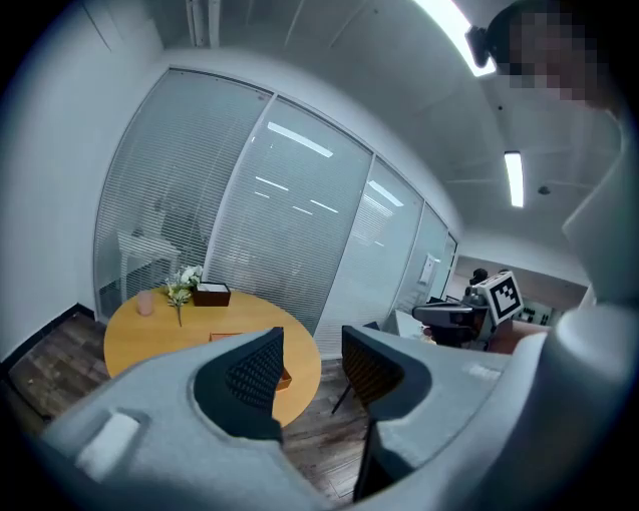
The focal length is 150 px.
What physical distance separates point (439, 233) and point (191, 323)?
3283 millimetres

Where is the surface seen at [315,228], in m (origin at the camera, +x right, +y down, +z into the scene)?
(-0.035, -0.229, 1.287)

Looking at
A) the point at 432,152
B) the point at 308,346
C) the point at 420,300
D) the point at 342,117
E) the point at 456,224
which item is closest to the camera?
the point at 308,346

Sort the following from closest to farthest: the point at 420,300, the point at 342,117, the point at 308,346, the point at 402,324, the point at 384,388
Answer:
the point at 384,388
the point at 308,346
the point at 342,117
the point at 402,324
the point at 420,300

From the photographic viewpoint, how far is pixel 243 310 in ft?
2.839

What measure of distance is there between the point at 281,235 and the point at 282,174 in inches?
19.15

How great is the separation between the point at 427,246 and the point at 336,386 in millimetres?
2307

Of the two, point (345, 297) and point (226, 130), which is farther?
point (345, 297)

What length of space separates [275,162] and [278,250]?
2.301 feet

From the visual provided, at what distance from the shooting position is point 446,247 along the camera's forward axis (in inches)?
99.24

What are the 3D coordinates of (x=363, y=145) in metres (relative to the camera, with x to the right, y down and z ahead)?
(0.451, -1.117, 1.308)

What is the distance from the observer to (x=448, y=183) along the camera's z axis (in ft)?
7.168

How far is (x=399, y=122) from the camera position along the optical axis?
1453 millimetres

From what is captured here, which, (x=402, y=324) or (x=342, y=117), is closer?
(x=342, y=117)

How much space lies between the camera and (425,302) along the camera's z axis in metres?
2.481

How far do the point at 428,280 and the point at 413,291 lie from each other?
49.2cm

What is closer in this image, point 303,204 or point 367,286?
point 303,204

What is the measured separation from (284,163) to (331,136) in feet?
1.760

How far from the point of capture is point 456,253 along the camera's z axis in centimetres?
282.2

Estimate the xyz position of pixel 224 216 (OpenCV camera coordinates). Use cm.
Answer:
(-69.1, -28.0, 97.4)

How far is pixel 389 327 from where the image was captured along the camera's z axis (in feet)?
6.156

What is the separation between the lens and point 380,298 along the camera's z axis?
1.814 m

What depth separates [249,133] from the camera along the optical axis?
90.1 centimetres
